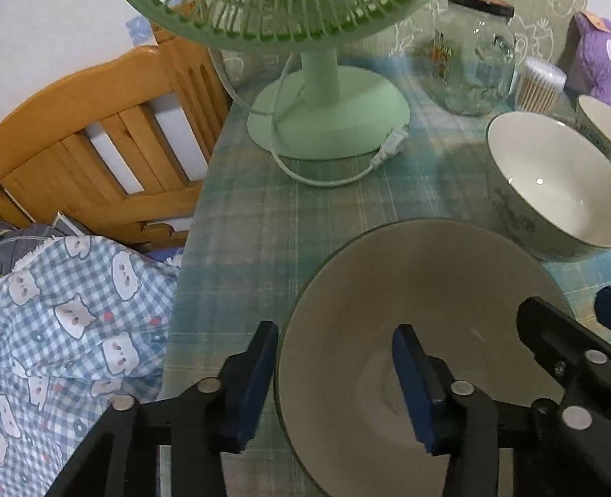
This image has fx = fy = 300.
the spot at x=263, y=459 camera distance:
13.8 centimetres
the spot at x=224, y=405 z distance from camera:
7.3 centimetres
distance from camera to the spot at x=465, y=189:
21.9 centimetres
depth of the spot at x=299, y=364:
9.9 centimetres
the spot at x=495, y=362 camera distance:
12.0 centimetres
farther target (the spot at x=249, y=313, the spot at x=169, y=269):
The spot at x=169, y=269
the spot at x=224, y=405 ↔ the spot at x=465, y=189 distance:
23.2 centimetres
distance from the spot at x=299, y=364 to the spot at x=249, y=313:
9.5 centimetres
